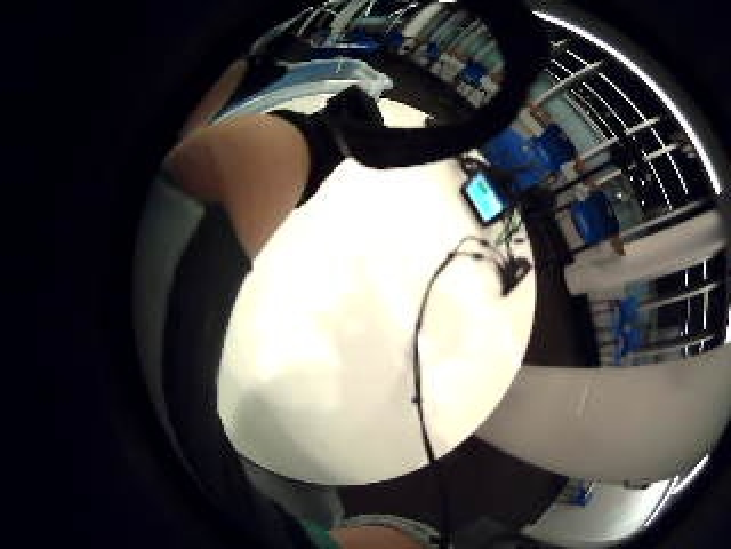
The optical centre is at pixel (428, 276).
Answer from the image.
Prompt: I want the one farther from the camera, pixel 268,255 or pixel 442,259. Reply in plain English.
Response: Pixel 442,259 is farther.

Prompt: Is pixel 352,273 nearer the camera than pixel 421,220, or is it the reverse? Reply in plain English.
Response: Going with pixel 352,273.

Prompt: From this vantage point, how far off is pixel 364,353 in centimetres? Reply in plain English.
Response: 24.7 centimeters.

Prompt: Estimate the camera's range to pixel 405,371. In centimetres, please. Reply in plain English.
Response: It's roughly 26.7 centimeters from the lens.

Prompt: How much is the distance from pixel 442,259 to pixel 421,220 in centimetres? Reply in plain English.
Response: Looks like 9.0 centimeters.

Prompt: please estimate depth for pixel 334,209
In centimetres, please. Reply in plain English.
Response: I'd estimate 28.8 centimeters.

Prompt: How far is pixel 364,353 located from pixel 334,209 in centimetres? Reply in plain English.
Response: Around 24.3 centimeters.

Prompt: dist pixel 405,371 to pixel 352,273 in centimetres? Reply in plain English.
Response: ~17.3 centimeters

